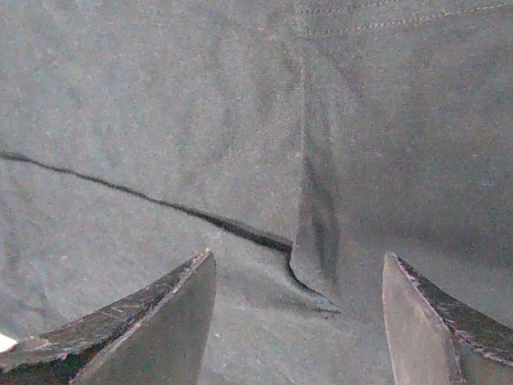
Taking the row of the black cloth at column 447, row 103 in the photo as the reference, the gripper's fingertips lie below it.
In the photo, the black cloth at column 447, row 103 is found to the right of the gripper.
